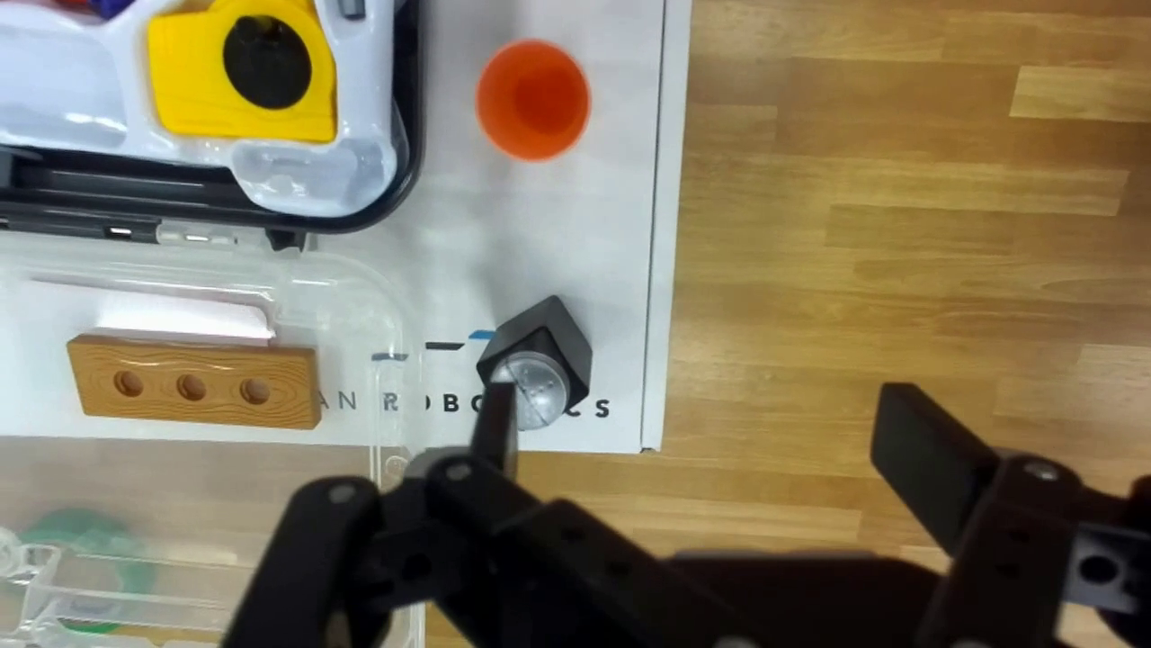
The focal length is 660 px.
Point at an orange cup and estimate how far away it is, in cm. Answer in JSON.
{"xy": [532, 101], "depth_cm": 25.9}
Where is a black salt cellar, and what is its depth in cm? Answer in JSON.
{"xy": [566, 334], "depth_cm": 27.6}
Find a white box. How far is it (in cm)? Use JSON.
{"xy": [530, 234], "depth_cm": 29.6}
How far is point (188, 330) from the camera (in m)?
0.309
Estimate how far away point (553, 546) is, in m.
0.089
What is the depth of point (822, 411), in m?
0.437
